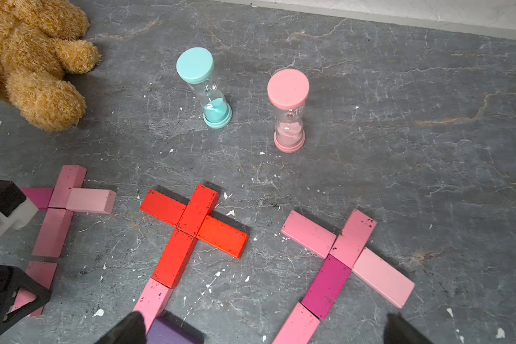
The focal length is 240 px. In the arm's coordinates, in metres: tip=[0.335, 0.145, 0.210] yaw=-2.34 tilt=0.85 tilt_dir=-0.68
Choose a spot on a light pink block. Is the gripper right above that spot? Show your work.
Light pink block: pixel (372, 269)
Going straight down, the gripper lands at: (285, 301)
Gap right in the image ~ 0.096 m
Gap up in the image ~ 0.033 m
Image right, in the arm's axes = (cos(yaw), sin(yaw)) = (cos(-2.34), sin(-2.34)) = (-0.696, -0.718)
Image up, in the arm's axes = (-sin(yaw), cos(yaw)) = (0.718, -0.696)
Move = gap right * image right + gap up * image up = 0.096 * (-0.696, -0.718) + 0.033 * (0.718, -0.696) = (-0.043, -0.092) m
Goal = tip + move = (0.335, 0.145) + (-0.043, -0.092) = (0.292, 0.053) m
Length of the move = sqrt((-0.043)**2 + (-0.092)**2) = 0.102 m
Lined up (within 0.02 m)? 0.102 >= 0.02, so no
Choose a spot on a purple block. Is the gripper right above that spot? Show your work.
Purple block: pixel (331, 278)
Going straight down, the gripper lands at: (285, 301)
Gap right in the image ~ 0.052 m
Gap up in the image ~ 0.024 m
Image right, in the arm's axes = (cos(yaw), sin(yaw)) = (cos(-2.34), sin(-2.34)) = (-0.696, -0.718)
Image up, in the arm's axes = (-sin(yaw), cos(yaw)) = (0.718, -0.696)
Move = gap right * image right + gap up * image up = 0.052 * (-0.696, -0.718) + 0.024 * (0.718, -0.696) = (-0.019, -0.054) m
Goal = tip + move = (0.335, 0.145) + (-0.019, -0.054) = (0.316, 0.091) m
Length of the move = sqrt((-0.019)**2 + (-0.054)**2) = 0.057 m
Lined up (within 0.02 m)? 0.057 >= 0.02, so no
